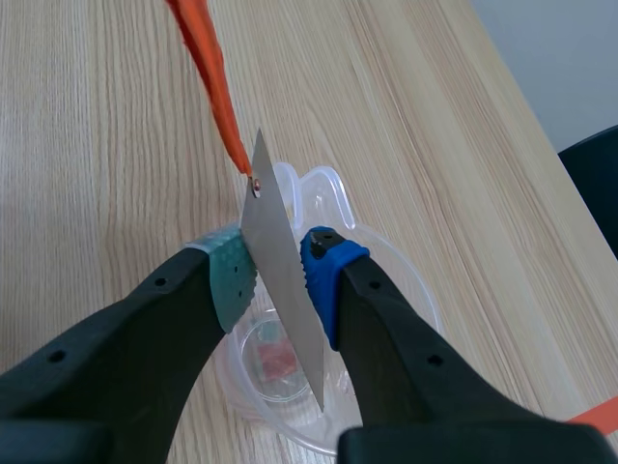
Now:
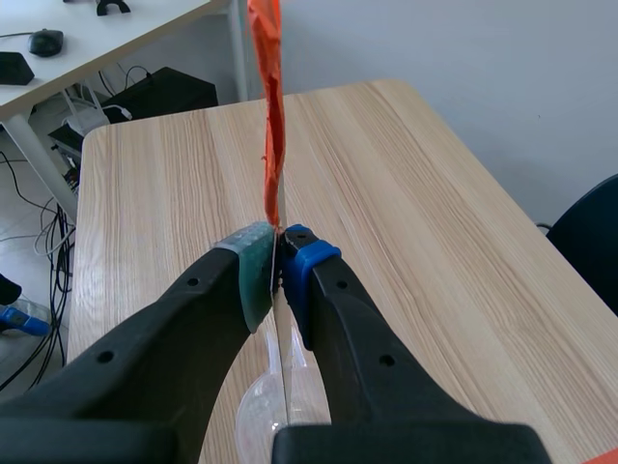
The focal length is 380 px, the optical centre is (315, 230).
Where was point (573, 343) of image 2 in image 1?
[584, 282]
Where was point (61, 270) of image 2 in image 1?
out of view
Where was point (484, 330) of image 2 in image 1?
[507, 247]
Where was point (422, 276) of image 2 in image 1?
[445, 168]
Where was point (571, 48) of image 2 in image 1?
out of view
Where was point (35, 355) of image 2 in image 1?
out of view
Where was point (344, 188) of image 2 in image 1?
[359, 30]
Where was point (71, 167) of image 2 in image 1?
out of view
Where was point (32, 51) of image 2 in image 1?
out of view
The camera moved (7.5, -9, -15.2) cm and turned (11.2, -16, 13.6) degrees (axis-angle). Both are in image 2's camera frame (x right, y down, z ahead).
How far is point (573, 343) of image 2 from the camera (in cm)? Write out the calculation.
Same point in image 1: (584, 282)
Lens distortion: small
Corrected for the turn = (584, 282) rotated by (-11.2, 16, -13.6) degrees = (822, 284)
Disparity in x = 822 - 573 = 249 px
Pixels from centre = 822 - 315 = 507 px
Depth = (focal length · move right - pixels from centre · move ahead) / disparity = (380 · 7.5 - 507 · (-15.2)) / 249 = (2850 - (-7706.4)) / 249 = 10556.4 / 249 = 42.4 cm
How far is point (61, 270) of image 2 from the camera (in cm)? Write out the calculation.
Same point in image 1: out of view, so can't triangulate
Depth by eye ≈ 144.3 cm
